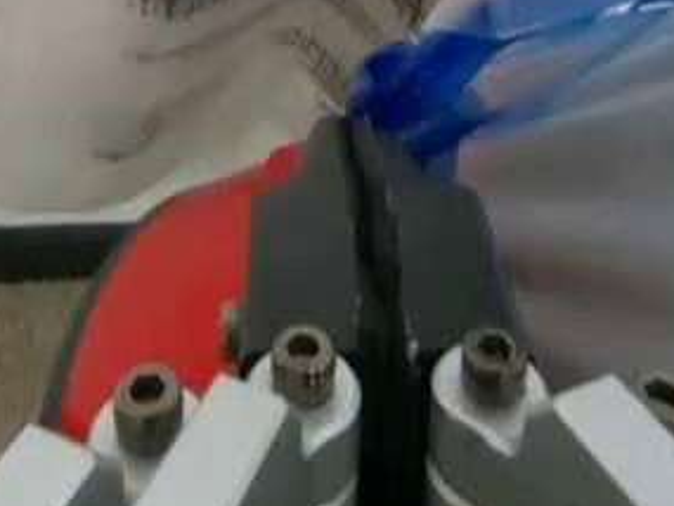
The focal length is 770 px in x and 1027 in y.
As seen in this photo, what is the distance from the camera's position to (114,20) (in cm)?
32.8

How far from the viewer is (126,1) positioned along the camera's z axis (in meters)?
0.324

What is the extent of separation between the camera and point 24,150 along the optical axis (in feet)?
1.191

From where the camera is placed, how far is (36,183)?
37.9 cm

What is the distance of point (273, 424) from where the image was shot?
78 millimetres

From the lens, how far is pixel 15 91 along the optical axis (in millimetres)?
340

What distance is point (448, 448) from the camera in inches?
3.64

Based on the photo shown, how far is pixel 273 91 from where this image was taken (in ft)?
1.541

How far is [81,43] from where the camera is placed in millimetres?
330
